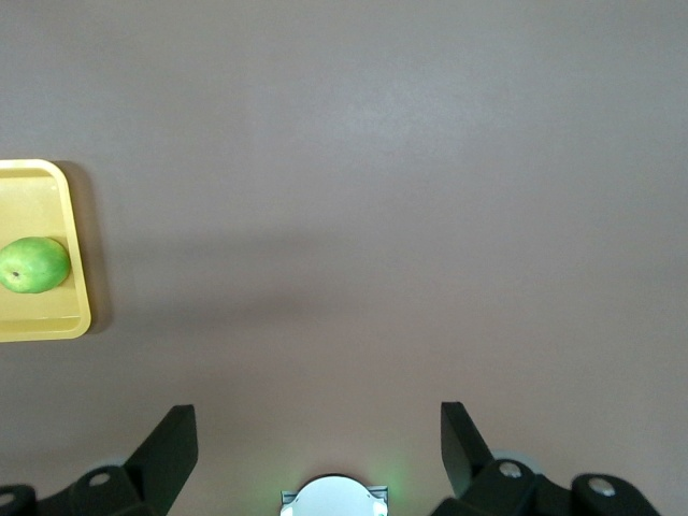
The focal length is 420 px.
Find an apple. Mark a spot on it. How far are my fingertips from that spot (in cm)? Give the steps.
Where the fingertips would meet: at (318, 411), depth ≈ 16.4 cm
Apple: at (34, 264), depth ≈ 55.9 cm
Forward = object depth - fingertip depth = 55.9 - 16.4 = 39.5 cm
Right of the fingertips ≈ -41.2 cm
Down from the fingertips ≈ -5.3 cm
Total distance = √(forward² + right² + down²) = √(39.5² + (-41.2)² + (-5.3)²) = 57.3 cm
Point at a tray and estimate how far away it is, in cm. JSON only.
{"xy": [48, 323], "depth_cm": 63.5}
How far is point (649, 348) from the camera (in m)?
0.692
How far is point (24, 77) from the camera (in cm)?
57.0
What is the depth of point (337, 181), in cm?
61.5
